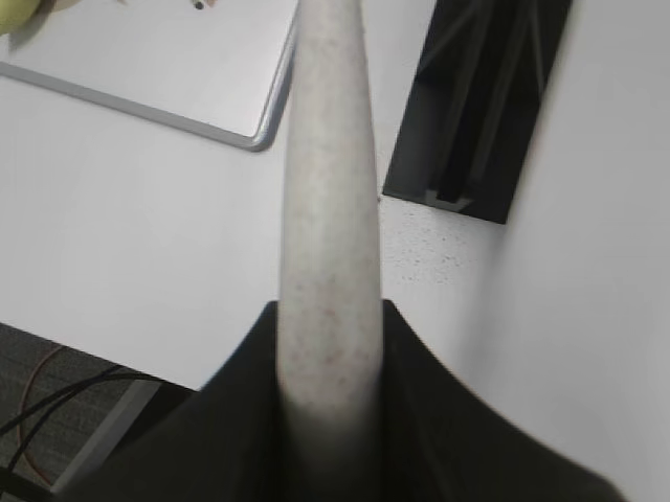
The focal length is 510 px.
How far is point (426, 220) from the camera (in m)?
0.328
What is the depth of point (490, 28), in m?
0.204
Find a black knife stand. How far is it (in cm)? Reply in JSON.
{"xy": [476, 106], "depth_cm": 20.8}
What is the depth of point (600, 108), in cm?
31.1
